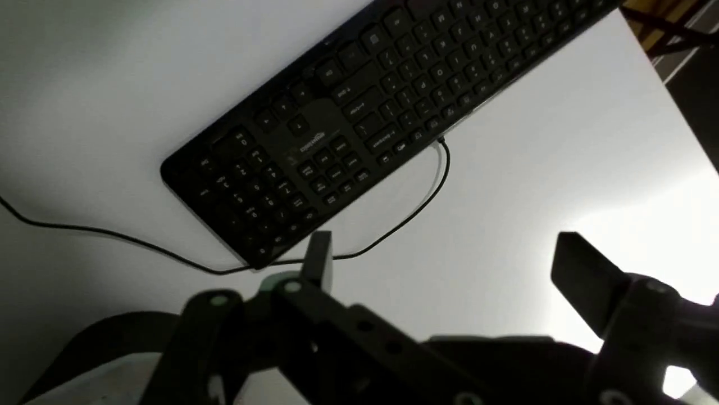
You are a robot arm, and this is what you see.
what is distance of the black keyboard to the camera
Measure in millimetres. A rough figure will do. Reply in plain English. Measured from the camera, the black keyboard is 369 mm away.
